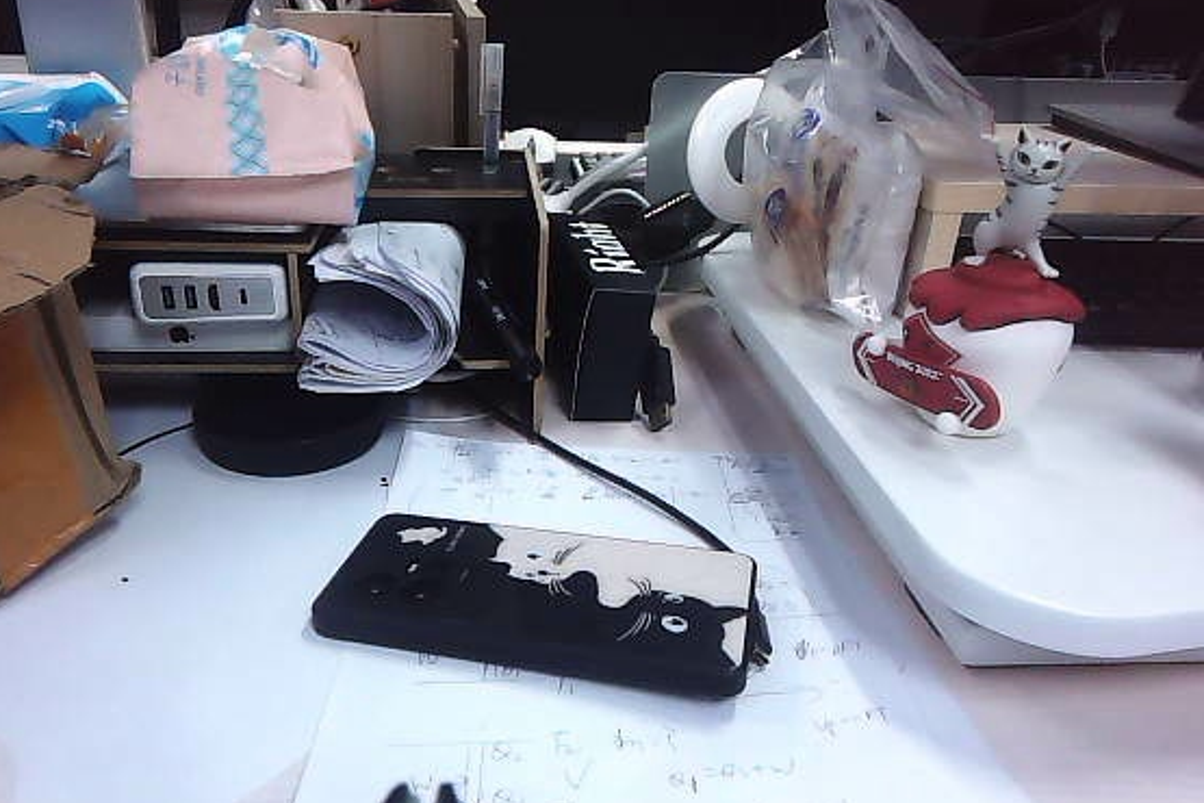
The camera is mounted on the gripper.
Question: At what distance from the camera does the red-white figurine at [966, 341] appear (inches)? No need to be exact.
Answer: Around 15 inches.

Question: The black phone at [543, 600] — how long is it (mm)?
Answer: Looks like 172 millimetres.

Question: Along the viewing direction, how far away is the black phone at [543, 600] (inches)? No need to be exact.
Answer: It's 15 inches away.

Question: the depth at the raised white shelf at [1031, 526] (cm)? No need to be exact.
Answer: Its depth is about 37 centimetres.

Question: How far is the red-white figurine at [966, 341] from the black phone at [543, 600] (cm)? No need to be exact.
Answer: It comes to 19 centimetres.

